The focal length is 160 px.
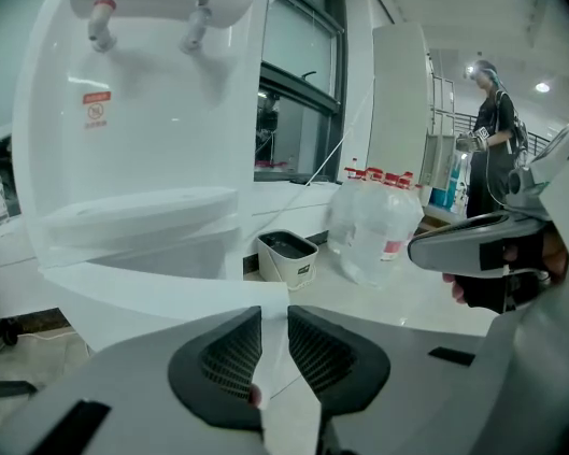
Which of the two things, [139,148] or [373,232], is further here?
[373,232]

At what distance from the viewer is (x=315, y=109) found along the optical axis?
1151 mm

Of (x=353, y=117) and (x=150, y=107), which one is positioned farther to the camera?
(x=353, y=117)

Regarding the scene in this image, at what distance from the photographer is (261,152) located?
1223 mm

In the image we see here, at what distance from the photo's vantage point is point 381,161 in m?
1.085

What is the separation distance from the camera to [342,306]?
585 mm

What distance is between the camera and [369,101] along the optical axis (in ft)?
3.296

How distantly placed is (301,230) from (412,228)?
552mm

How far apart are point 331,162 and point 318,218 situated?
27.14 inches

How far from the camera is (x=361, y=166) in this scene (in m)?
1.186

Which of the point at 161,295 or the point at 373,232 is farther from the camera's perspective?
the point at 373,232

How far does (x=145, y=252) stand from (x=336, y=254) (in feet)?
3.059

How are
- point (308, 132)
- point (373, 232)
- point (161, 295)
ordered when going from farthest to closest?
point (308, 132) → point (373, 232) → point (161, 295)

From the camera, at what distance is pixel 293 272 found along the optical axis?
0.553 meters

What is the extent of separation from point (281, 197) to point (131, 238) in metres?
0.618

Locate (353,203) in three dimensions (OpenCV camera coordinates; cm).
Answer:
(33.6, -11.5, 76.3)

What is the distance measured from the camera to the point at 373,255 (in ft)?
2.170

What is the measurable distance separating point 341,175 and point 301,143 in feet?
1.679

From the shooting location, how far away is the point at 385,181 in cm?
63.9

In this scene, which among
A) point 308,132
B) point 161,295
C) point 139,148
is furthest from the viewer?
point 308,132

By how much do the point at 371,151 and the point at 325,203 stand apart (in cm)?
64.6

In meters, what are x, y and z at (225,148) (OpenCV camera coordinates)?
(-0.077, -0.104, 0.193)

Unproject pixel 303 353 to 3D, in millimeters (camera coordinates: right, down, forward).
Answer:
(14, 79, 87)
